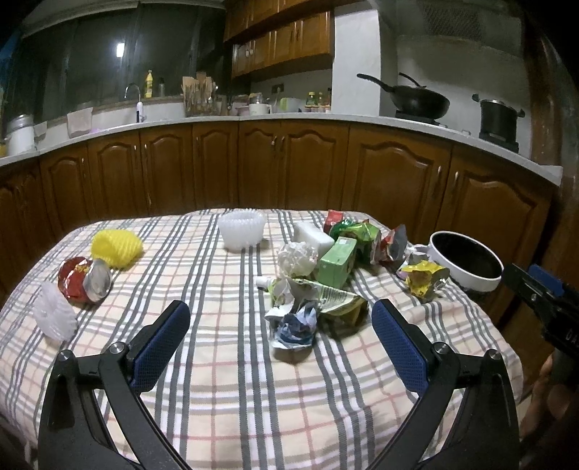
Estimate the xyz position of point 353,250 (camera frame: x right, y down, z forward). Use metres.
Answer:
(0.109, 0.018, 0.314)

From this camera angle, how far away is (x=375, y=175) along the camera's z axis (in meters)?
0.841

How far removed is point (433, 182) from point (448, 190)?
0.212 ft

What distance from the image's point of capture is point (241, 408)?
148mm

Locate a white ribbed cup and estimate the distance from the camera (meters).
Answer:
(241, 227), 0.361 meters

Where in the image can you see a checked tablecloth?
(231, 390)

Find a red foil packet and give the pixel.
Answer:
[84,278]

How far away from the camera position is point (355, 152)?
87.6cm

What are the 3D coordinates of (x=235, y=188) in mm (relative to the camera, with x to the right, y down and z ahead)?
(-328, -375, 1634)

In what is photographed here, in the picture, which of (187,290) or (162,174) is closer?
(187,290)

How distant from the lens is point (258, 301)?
0.904 ft

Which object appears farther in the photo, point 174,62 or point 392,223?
point 174,62

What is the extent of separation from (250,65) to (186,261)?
77.59 inches

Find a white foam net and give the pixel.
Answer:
[54, 312]

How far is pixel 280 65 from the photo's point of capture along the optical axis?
1.378 meters

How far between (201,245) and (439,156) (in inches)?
31.65

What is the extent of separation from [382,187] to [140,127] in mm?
1337

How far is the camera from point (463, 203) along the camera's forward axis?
588 millimetres

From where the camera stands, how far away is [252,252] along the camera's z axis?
0.380 meters

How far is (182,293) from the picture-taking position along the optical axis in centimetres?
27.6

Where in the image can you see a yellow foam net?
(115, 248)

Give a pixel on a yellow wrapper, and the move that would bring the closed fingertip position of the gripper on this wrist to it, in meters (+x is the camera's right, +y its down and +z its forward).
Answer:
[423,279], offset (0.201, 0.023, 0.129)

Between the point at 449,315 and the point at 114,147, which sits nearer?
the point at 449,315
